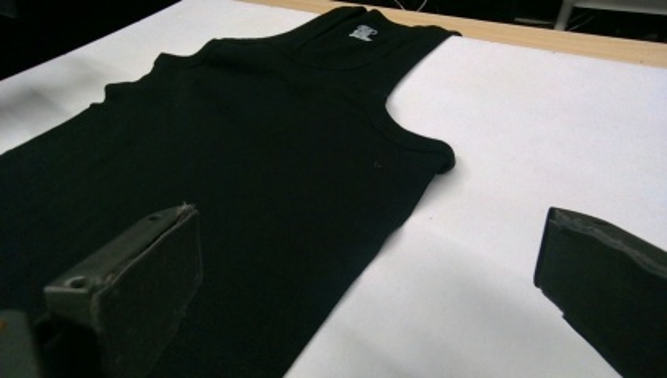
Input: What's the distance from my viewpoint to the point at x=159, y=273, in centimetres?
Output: 7.0
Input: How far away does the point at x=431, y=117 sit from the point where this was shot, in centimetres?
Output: 28.8
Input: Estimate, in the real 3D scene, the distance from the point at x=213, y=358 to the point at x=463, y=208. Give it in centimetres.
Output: 16.9
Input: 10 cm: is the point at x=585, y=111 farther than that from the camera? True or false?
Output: True.
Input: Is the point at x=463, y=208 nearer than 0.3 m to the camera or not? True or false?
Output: True.
